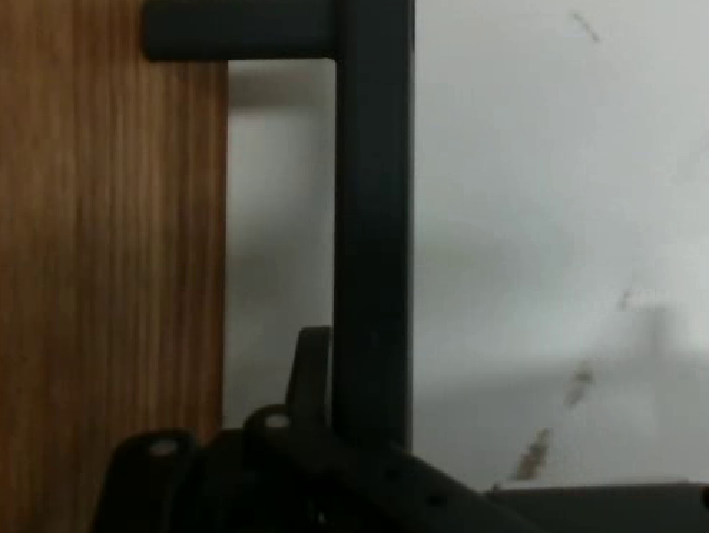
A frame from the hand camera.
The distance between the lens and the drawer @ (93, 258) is 0.162m.
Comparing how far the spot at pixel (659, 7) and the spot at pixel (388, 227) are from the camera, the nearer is the spot at pixel (388, 227).
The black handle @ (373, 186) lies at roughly 0.163m from the camera.
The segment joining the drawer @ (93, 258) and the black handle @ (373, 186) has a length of 0.053m.
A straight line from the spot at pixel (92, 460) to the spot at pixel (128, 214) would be 0.048m long.
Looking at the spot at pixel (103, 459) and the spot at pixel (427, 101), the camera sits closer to the spot at pixel (103, 459).
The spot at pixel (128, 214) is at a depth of 0.175m.
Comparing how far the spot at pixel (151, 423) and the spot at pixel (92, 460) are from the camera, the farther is the spot at pixel (151, 423).
